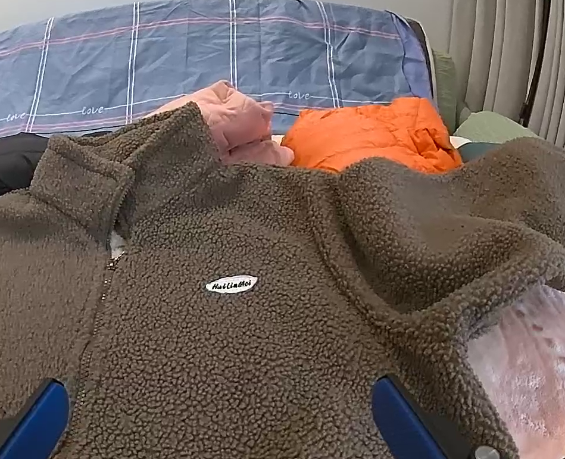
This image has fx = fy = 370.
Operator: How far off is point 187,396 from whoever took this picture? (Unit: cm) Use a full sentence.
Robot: Point 187,396 sits 19.5 cm from the camera.
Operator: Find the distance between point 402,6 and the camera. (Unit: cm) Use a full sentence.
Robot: Looking through the camera, point 402,6 is about 127.0 cm away.
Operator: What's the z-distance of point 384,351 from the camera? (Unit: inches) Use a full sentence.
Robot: The depth of point 384,351 is 9.0 in.
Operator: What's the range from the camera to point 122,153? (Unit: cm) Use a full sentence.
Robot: Relative to the camera, point 122,153 sits at a depth of 37.5 cm.
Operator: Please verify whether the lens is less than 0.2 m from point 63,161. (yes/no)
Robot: No
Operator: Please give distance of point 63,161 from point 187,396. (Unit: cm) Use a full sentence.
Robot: Point 63,161 and point 187,396 sit about 29.6 cm from each other.
